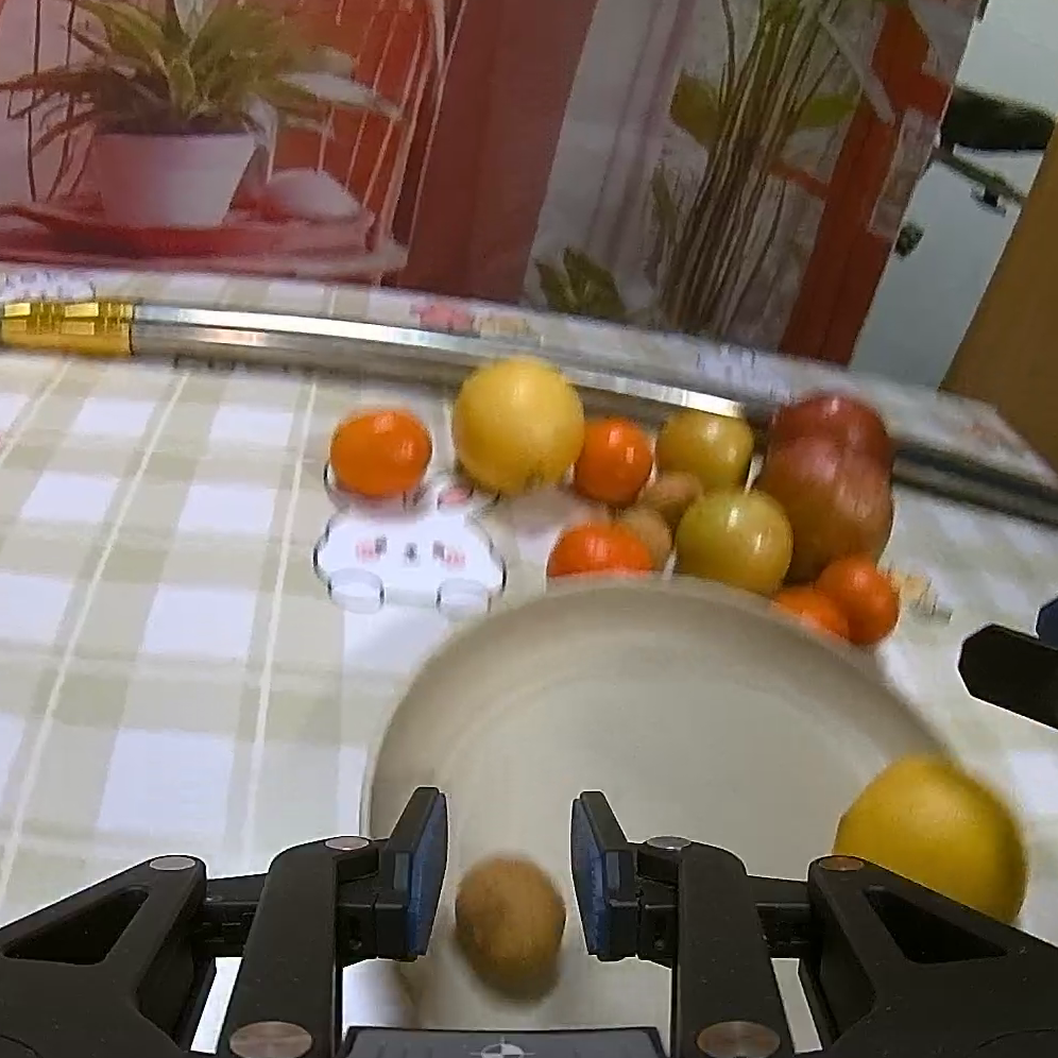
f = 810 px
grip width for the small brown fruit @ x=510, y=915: 2.5 cm.
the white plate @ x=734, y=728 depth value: 25.5 cm.
